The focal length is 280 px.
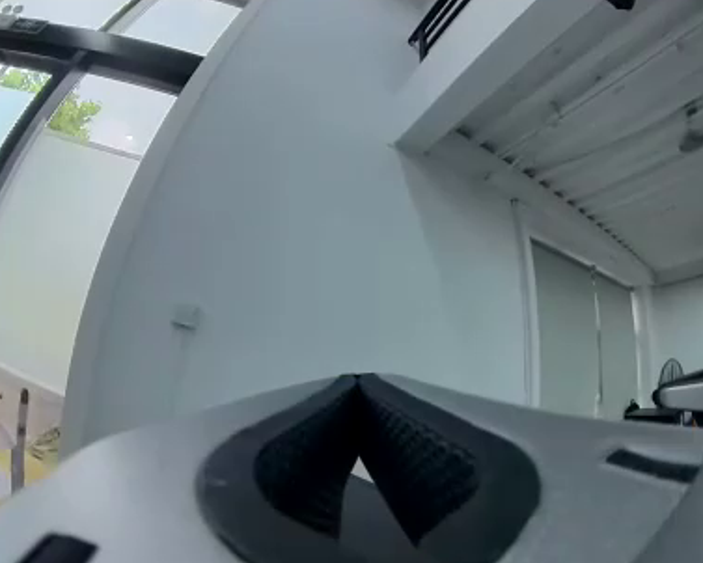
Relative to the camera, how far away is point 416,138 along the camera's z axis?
146.6 centimetres

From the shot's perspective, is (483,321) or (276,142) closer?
(276,142)

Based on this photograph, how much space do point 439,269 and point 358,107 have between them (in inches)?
42.13

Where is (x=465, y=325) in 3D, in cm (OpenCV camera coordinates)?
(62.5, 25.3, 151.3)

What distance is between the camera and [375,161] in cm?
145.9

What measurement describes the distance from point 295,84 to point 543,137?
5.450ft

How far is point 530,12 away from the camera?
2.143 feet

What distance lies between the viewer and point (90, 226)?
1.068 meters

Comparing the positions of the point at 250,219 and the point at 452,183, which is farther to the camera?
the point at 452,183

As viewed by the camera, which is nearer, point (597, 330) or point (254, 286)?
point (254, 286)

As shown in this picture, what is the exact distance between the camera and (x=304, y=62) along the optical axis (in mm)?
1389

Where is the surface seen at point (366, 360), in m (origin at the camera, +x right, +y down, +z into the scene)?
(0.064, 0.348, 1.235)

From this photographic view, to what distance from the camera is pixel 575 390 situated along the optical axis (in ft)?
7.573

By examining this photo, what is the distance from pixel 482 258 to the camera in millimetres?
1679

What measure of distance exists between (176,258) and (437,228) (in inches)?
51.83

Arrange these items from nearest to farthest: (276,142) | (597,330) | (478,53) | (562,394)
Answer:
(478,53) → (276,142) → (562,394) → (597,330)

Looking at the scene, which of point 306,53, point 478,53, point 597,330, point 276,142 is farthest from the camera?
point 597,330

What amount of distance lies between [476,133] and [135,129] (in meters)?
2.159

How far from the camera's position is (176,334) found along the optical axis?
3.089 ft

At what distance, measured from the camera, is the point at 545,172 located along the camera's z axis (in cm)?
189.3

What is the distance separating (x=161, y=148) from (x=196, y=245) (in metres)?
0.475

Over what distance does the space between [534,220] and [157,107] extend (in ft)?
9.750

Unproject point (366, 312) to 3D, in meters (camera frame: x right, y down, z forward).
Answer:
(0.067, 0.139, 1.276)
